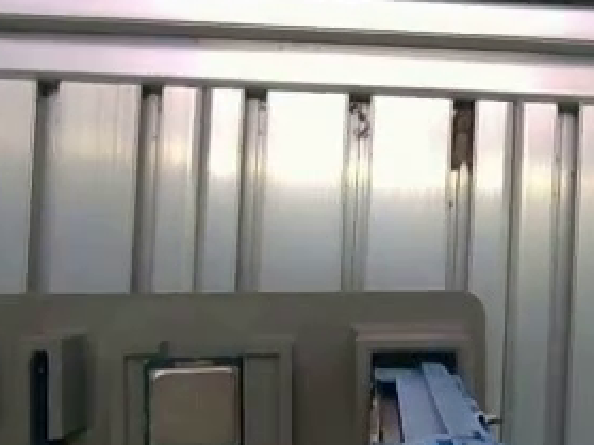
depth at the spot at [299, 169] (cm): 33
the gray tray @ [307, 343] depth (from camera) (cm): 31
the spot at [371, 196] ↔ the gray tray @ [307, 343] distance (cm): 6
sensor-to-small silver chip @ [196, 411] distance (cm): 31
